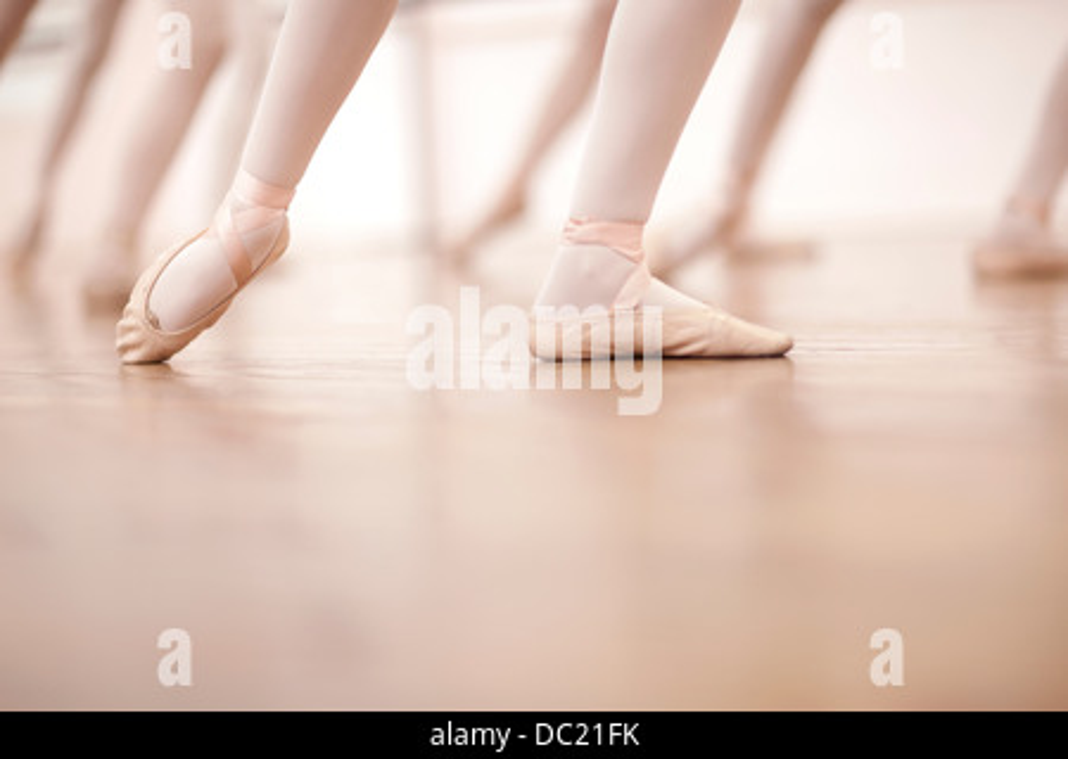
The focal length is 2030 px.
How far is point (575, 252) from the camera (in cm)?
170.7
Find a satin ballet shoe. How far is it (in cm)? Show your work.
Position in the image: (653, 335)
Edge pixels: (530, 333), (791, 337)
Span in the image = √((791 - 530)² + (337 - 333)²) = 261 px
Physical span ≈ 22.0 cm
Distance from the camera = focal length · physical span / span in the image = 2030 · 22.0 / 261 = 171.1 cm
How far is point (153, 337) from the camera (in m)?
1.76
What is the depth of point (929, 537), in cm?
113.4
